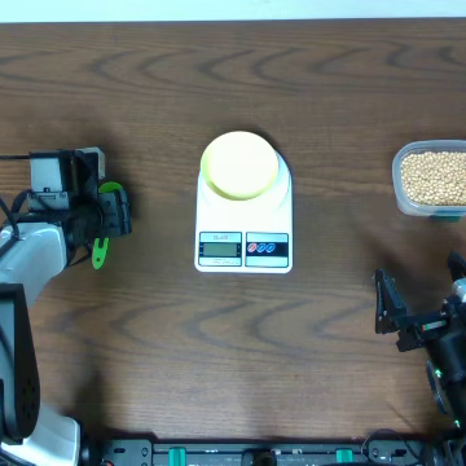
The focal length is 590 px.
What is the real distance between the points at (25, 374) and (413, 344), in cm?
45.7
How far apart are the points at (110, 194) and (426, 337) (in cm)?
45.6
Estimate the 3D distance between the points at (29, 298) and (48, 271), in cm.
6.8
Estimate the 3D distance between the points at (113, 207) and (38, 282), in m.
0.264
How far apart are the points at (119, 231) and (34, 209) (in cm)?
14.9
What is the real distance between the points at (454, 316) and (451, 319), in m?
0.059
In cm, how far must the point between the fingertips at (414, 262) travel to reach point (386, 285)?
6.3
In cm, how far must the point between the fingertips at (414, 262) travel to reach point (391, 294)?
7.3
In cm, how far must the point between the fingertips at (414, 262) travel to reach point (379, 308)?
7.7
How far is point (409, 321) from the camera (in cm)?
68.7
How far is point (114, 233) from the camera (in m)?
0.850
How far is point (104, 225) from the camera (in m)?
0.851
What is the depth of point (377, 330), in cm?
73.4
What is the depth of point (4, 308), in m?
0.468
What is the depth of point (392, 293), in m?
0.708
